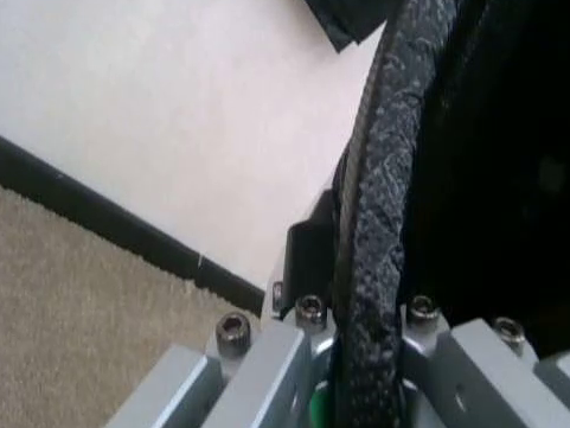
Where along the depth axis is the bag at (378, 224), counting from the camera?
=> 92 millimetres
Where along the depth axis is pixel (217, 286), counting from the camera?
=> 739 millimetres
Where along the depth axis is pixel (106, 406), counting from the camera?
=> 496 millimetres
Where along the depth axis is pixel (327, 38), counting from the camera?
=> 498 millimetres
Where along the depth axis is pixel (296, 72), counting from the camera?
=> 518 millimetres
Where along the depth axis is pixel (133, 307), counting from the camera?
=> 596 millimetres
